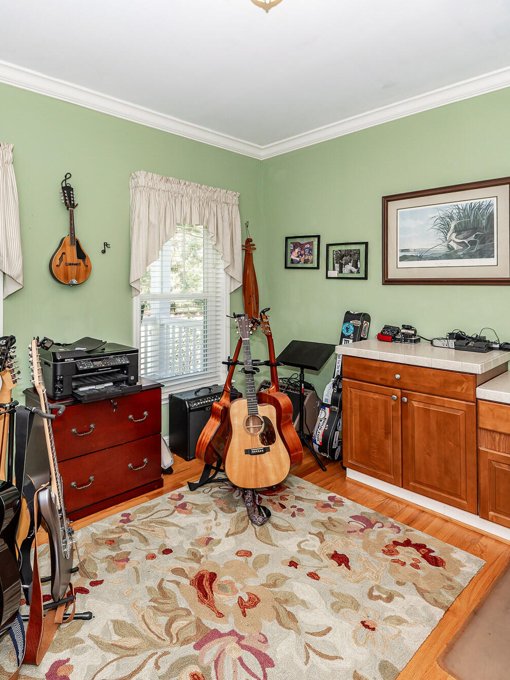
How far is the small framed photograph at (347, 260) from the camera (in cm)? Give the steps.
Opposite edges: (325, 261), (367, 261)
Actual size ≈ 36.1 cm
Size in the image = 367 - 325 = 42 px
Focal length ≈ 340 px
Depth = focal length * actual size / size in the image = 340 * 36.1 / 42 = 292.2 cm
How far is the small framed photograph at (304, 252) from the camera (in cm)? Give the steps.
Opposite edges: (284, 251), (320, 251)
Actual size ≈ 34.8 cm
Size in the image = 320 - 284 = 36 px
Depth = focal length * actual size / size in the image = 340 * 34.8 / 36 = 328.7 cm
